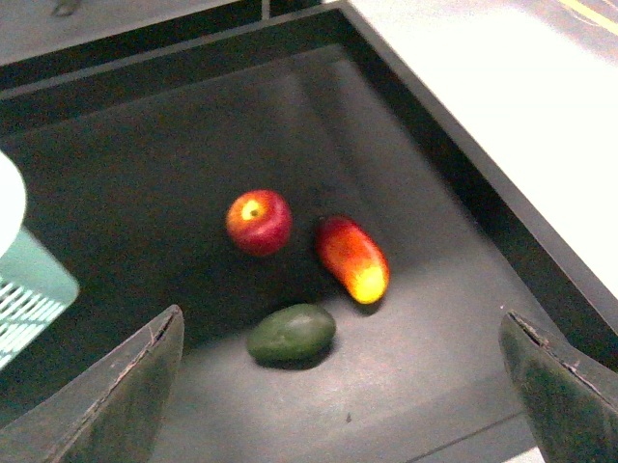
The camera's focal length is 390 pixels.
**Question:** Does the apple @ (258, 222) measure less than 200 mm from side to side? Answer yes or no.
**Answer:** Yes.

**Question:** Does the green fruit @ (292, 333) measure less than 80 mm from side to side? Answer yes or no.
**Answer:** Yes.

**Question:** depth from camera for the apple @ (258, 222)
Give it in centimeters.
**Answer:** 44.9 cm.

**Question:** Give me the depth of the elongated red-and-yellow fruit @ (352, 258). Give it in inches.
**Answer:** 17.1 in.

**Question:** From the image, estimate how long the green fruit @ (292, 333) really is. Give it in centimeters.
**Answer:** 8.9 cm.

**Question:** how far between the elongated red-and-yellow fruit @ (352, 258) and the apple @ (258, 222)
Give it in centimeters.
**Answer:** 11.7 cm.

